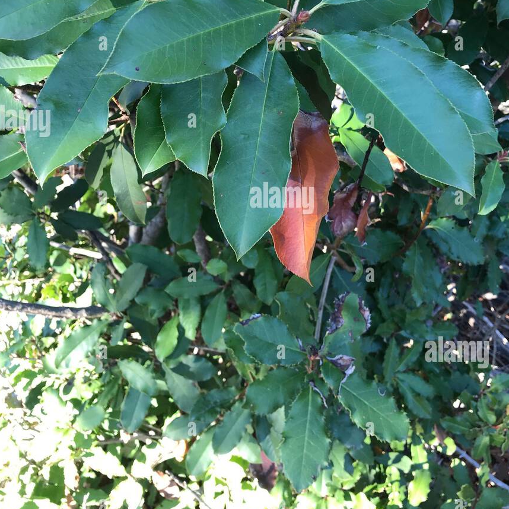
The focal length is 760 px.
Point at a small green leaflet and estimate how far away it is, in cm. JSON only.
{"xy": [255, 154], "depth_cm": 32.0}
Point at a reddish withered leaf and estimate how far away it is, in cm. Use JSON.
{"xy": [306, 194], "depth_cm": 35.9}
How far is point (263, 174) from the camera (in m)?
0.317
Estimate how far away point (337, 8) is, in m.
0.349
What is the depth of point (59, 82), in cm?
32.4
